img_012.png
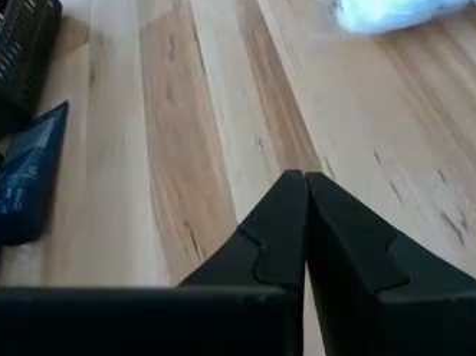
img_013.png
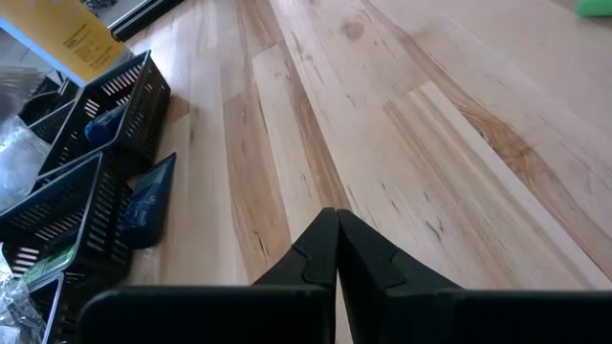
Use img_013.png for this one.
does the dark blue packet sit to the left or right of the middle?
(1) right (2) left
(2)
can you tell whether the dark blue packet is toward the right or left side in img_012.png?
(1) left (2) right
(1)
